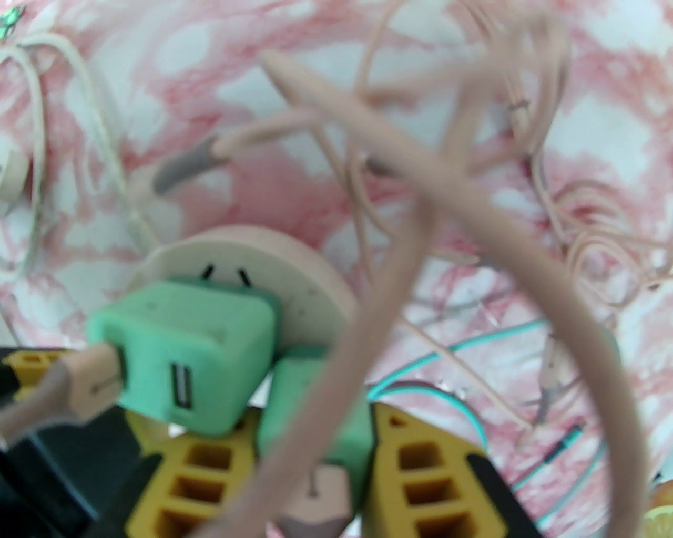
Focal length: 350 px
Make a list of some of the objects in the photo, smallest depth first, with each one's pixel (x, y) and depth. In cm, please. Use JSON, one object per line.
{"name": "round white power strip", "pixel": [317, 303], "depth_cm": 11.1}
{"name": "white cable", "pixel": [142, 234], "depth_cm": 14.4}
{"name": "teal cable", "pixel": [449, 398], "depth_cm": 15.0}
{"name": "teal cable", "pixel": [374, 391], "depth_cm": 15.1}
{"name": "teal cable", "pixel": [572, 435], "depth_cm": 15.2}

